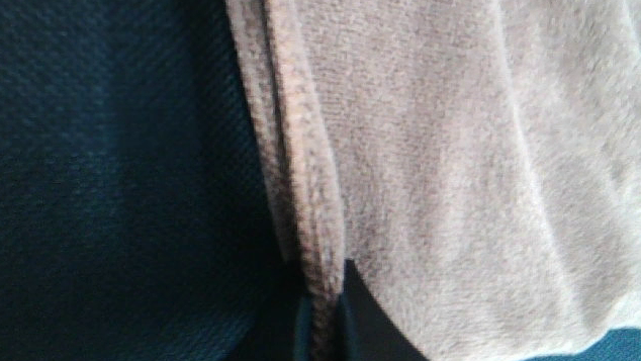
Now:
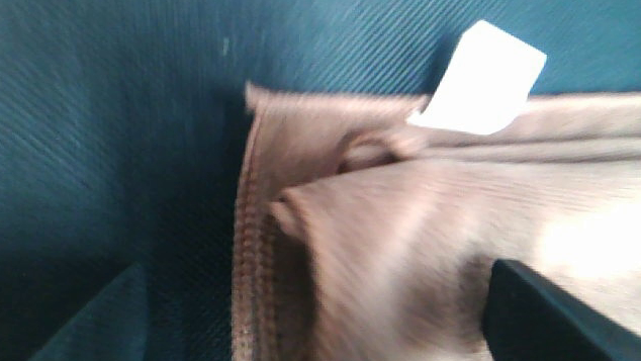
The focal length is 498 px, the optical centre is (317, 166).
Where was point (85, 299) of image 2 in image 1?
on the gripper
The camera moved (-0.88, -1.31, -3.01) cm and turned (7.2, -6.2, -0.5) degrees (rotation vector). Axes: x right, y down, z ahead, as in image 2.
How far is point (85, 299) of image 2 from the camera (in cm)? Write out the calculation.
In image 1: it moves with the camera, so can't triangulate
Depth ≈ 9.5 cm
